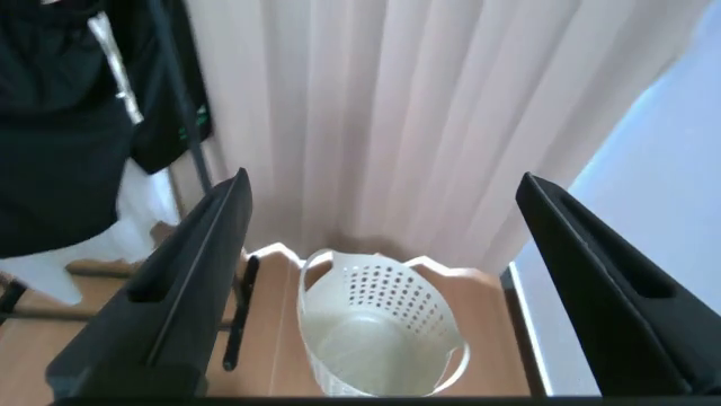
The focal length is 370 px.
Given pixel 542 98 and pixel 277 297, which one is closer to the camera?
pixel 542 98

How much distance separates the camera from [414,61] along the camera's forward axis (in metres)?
0.83

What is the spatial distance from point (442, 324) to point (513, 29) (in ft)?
2.48

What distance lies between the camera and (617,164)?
849 millimetres

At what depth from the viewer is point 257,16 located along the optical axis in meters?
0.75

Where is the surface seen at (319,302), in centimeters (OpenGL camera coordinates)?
(-10.7, -30.3, -110.6)

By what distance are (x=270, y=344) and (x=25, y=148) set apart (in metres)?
0.85

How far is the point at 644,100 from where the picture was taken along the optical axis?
2.557 ft

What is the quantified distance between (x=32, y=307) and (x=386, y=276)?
1.17 metres

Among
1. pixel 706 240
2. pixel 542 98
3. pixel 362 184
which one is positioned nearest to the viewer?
pixel 706 240

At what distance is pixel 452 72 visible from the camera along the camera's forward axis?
85.1 cm

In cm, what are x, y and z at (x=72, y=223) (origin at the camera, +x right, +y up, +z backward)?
(-53.3, -3.9, -68.0)

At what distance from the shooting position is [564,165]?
1012 mm

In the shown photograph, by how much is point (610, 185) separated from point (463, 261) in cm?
69.1

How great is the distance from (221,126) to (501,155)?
78.7cm

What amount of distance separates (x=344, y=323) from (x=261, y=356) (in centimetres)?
27.5

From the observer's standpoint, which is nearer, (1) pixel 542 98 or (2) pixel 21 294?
(1) pixel 542 98

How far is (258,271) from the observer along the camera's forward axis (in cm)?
132.7

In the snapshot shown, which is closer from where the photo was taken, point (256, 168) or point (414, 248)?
point (256, 168)

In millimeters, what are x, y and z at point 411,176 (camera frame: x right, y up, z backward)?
(177, 83, -1125)

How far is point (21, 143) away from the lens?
52.8cm

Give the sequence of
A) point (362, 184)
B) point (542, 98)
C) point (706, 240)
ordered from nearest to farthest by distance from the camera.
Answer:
point (706, 240) < point (542, 98) < point (362, 184)

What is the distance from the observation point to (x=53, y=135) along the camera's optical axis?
1.836 ft
